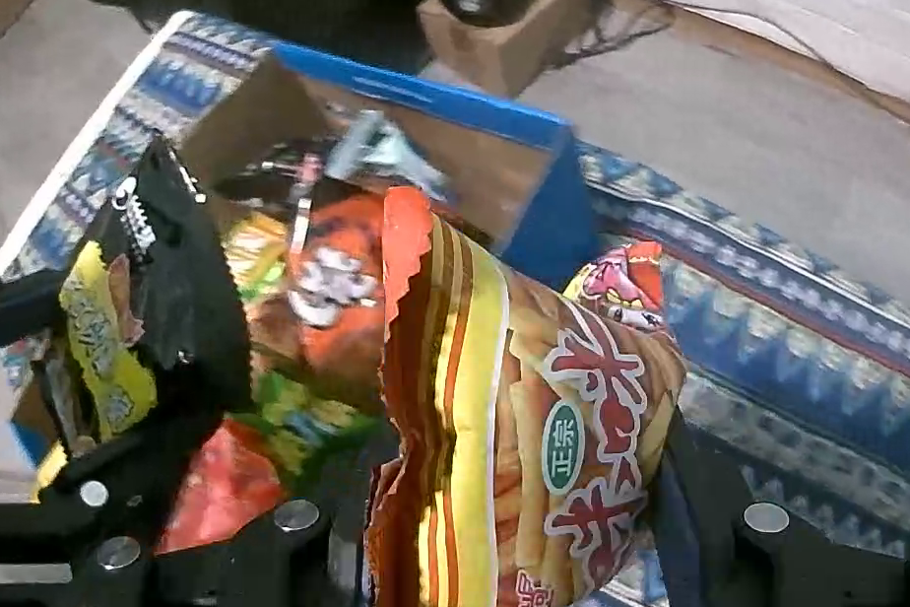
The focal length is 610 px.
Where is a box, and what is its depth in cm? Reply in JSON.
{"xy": [510, 56], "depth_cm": 86.0}
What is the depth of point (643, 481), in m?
0.099
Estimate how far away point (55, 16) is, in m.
1.505
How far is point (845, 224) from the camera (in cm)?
74.8
